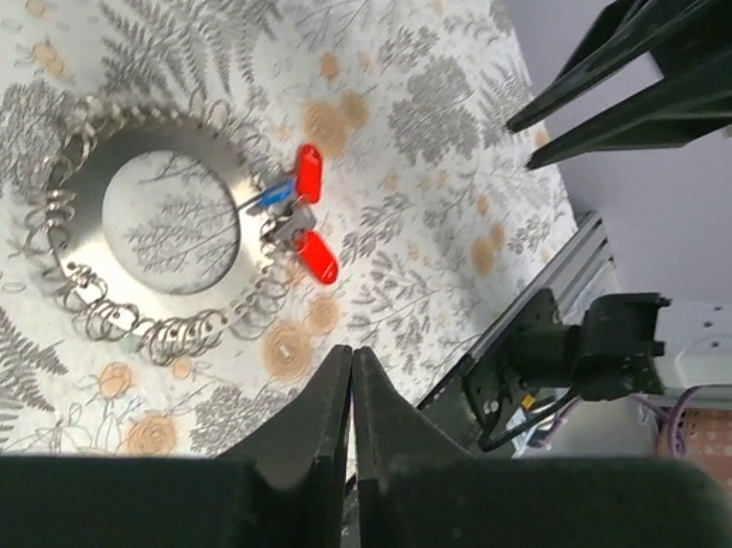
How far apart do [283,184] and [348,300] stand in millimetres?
103

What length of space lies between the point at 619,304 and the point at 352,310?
0.246 meters

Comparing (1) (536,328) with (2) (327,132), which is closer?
(2) (327,132)

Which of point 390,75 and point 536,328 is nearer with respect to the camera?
point 390,75

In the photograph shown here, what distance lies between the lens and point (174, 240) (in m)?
0.326

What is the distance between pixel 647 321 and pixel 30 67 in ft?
1.563

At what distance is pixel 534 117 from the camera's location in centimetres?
17.9

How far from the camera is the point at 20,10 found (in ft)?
0.923

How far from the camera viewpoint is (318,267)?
0.396 m

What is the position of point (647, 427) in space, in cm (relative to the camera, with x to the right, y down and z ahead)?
(42.5, 23.1, 82.1)

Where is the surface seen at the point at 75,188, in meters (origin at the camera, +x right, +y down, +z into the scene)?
(-0.154, -0.045, 0.290)

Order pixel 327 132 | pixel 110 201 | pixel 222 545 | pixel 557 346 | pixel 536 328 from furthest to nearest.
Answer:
pixel 536 328
pixel 557 346
pixel 327 132
pixel 110 201
pixel 222 545

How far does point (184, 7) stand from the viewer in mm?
350

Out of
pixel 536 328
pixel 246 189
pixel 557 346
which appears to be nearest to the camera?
pixel 246 189

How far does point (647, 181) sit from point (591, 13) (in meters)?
0.227

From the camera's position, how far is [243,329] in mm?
352

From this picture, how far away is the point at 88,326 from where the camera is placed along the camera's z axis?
0.286 meters

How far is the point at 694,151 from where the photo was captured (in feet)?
2.245

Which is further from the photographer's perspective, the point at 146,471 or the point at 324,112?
the point at 324,112

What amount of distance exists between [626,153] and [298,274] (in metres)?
0.544

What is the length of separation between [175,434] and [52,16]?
238mm

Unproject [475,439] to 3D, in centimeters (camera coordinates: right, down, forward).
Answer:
(10.2, 15.5, 50.9)

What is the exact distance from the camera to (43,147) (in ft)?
0.923
